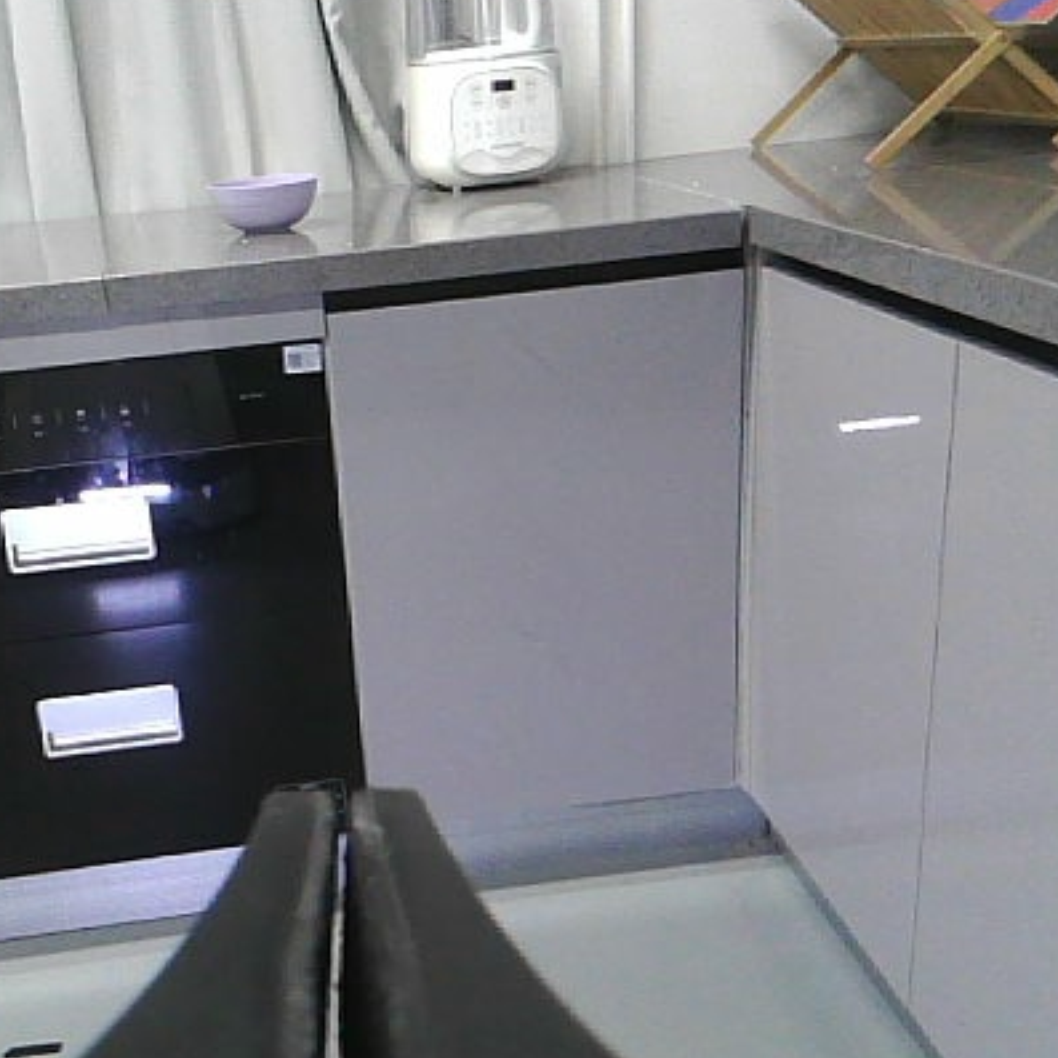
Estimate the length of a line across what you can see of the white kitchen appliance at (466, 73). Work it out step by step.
Actual span: about 20.5 cm
Edges: (409, 73), (558, 73)
Span in pixels = 558 - 409 = 149 px
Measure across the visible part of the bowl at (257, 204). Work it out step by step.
Actual span: about 11.0 cm
Edges: (219, 209), (312, 197)
Span in pixels = sqrt((312 - 219)^2 + (209 - 197)^2) = 94 px
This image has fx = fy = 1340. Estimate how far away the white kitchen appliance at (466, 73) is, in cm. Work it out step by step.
Depth = focal length * actual span / span in pixels = 1340 * 20.5 / 149 = 184.4 cm
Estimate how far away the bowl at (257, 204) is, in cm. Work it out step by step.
Depth = focal length * actual span / span in pixels = 1340 * 11.0 / 94 = 156.8 cm
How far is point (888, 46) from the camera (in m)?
1.78
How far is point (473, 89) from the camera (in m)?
1.77
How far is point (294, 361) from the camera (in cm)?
145.4
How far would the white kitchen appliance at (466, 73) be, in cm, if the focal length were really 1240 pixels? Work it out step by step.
Depth = focal length * actual span / span in pixels = 1240 * 20.5 / 149 = 170.6 cm
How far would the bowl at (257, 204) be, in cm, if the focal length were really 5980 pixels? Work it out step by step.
Depth = focal length * actual span / span in pixels = 5980 * 11.0 / 94 = 699.8 cm
